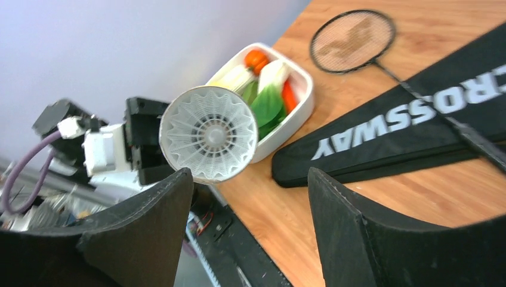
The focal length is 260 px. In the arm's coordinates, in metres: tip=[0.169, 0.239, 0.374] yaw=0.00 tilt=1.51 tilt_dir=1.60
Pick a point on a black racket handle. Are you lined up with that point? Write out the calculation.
Black racket handle: at (478, 143)
Where the gripper would land if lowered straight down: (371, 268)
Error right in the image ~ 0.199 m
Error up in the image ~ 0.148 m
Image right, in the arm's axes = (cos(yaw), sin(yaw)) = (cos(0.00), sin(0.00)) = (1.000, 0.000)
Image up, in the arm's axes = (-sin(yaw), cos(yaw)) = (0.000, 1.000)
Move = error right * image right + error up * image up = 0.199 * (1.000, 0.000) + 0.148 * (0.000, 1.000) = (0.199, 0.148) m
New position = tip + move = (0.169, 0.239) + (0.199, 0.148) = (0.368, 0.387) m
Distance to move = sqrt(0.199**2 + 0.148**2) = 0.248 m
Lined up (within 0.02 m)? 0.248 >= 0.02, so no
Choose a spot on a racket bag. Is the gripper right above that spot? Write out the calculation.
Racket bag: at (391, 139)
Where the gripper would land if lowered straight down: (371, 268)
Error right in the image ~ 0.092 m
Error up in the image ~ 0.208 m
Image right, in the arm's axes = (cos(yaw), sin(yaw)) = (cos(0.00), sin(0.00)) = (1.000, 0.000)
Image up, in the arm's axes = (-sin(yaw), cos(yaw)) = (0.000, 1.000)
Move = error right * image right + error up * image up = 0.092 * (1.000, 0.000) + 0.208 * (0.000, 1.000) = (0.092, 0.208) m
New position = tip + move = (0.169, 0.239) + (0.092, 0.208) = (0.261, 0.447) m
Distance to move = sqrt(0.092**2 + 0.208**2) = 0.227 m
Lined up (within 0.02 m)? 0.227 >= 0.02, so no
